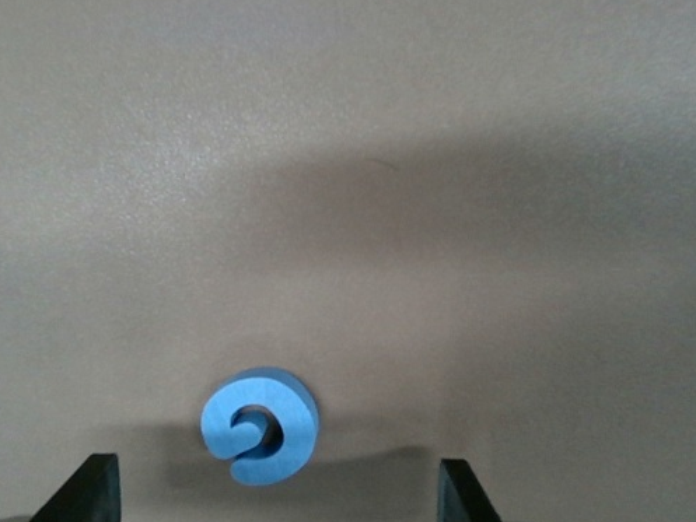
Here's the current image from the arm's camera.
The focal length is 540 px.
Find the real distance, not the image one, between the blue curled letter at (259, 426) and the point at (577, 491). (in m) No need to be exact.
0.09 metres

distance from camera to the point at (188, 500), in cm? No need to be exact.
16 centimetres

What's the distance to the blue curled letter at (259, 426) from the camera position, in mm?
151 millimetres

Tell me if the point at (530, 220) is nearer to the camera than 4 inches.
No

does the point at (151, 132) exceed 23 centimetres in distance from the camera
No

